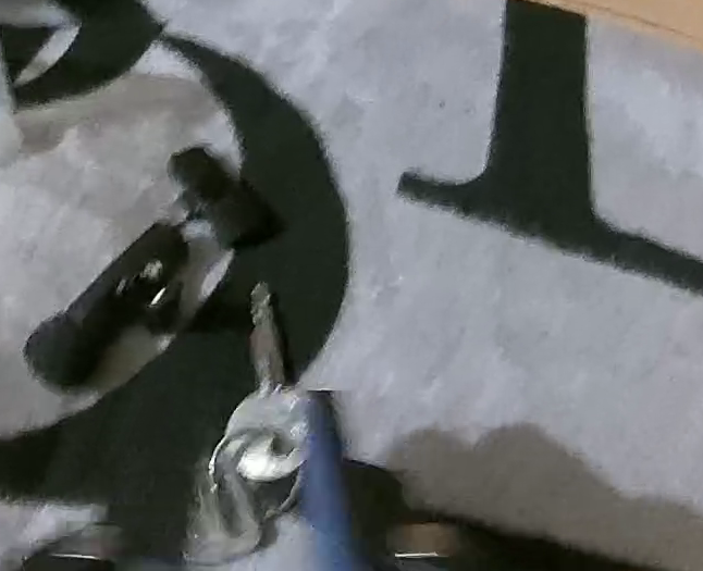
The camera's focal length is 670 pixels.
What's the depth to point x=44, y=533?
It's about 15.0 centimetres away.
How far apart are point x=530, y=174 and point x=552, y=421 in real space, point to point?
I get 9.8 centimetres.
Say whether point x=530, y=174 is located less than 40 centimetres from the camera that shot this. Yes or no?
yes
